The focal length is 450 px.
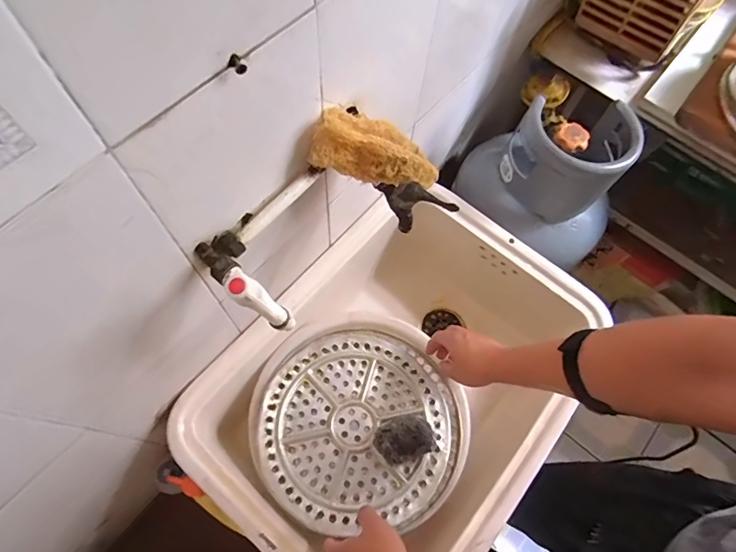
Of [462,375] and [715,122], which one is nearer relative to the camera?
[462,375]

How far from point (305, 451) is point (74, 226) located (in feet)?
1.515

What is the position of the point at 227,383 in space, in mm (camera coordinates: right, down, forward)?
(-210, 161, 676)

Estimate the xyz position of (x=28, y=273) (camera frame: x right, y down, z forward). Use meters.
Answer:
(-0.240, -0.002, 0.320)

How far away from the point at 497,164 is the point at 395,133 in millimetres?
438

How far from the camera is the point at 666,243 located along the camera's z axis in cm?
113.6

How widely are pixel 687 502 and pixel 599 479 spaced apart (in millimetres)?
189

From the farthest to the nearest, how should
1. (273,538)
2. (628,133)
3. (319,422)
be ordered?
(628,133)
(319,422)
(273,538)

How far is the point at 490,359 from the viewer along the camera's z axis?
1.912ft

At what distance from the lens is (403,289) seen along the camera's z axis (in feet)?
3.009

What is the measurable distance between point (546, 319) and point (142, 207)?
0.690 meters

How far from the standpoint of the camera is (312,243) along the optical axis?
0.734 m

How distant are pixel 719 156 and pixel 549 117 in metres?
0.317

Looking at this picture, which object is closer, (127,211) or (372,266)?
(127,211)

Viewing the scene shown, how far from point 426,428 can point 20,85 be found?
1.911 ft

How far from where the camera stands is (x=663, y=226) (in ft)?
3.729

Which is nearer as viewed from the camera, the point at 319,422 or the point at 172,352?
the point at 172,352

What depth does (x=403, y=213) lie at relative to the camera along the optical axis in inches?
20.78

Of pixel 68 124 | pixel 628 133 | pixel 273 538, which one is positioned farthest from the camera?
pixel 628 133

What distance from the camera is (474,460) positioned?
0.931 metres

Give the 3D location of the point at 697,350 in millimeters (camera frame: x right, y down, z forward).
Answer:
(268, 61, 369)

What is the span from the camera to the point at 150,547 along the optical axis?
81.8 centimetres

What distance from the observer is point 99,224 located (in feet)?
1.121
